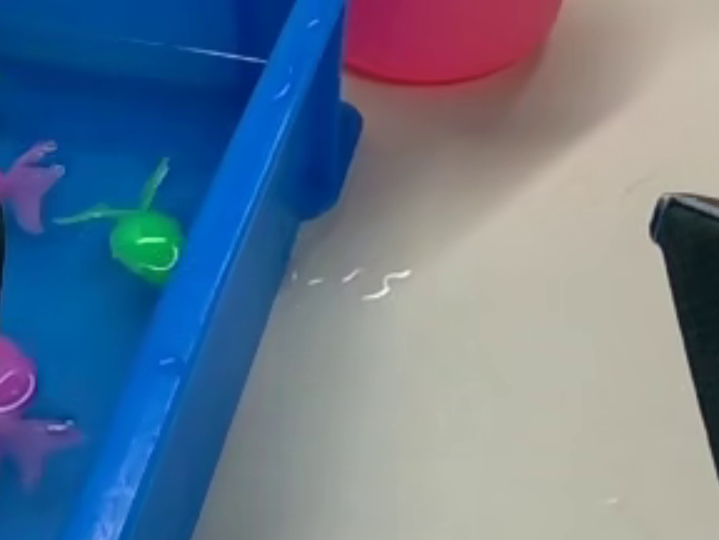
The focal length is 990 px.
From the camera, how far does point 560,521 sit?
234 millimetres

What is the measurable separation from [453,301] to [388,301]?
0.058 feet

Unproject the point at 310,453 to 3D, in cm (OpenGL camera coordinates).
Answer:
(-1.2, -4.5, -24.0)

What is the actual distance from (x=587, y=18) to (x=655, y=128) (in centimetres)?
5.5

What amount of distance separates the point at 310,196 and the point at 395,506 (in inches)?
3.51

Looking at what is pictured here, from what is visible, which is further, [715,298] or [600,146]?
[600,146]

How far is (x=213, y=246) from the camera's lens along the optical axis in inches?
7.22

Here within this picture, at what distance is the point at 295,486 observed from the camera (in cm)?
23.5

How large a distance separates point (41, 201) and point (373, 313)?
97mm

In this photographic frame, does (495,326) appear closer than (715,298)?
No

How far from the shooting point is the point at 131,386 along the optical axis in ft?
0.541

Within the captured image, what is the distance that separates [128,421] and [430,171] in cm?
16.2

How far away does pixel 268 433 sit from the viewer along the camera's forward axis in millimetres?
242

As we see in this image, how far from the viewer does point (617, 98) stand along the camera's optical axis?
0.325m

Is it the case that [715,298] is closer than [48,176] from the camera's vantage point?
Yes

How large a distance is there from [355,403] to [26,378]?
82 mm

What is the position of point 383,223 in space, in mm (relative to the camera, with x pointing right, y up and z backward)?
(6, 14, -287)

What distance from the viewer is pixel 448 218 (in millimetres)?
290

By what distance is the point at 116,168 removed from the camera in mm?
276

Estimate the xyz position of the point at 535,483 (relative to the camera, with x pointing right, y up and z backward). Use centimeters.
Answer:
(4.2, -5.1, -24.0)

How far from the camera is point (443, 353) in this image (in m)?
0.261
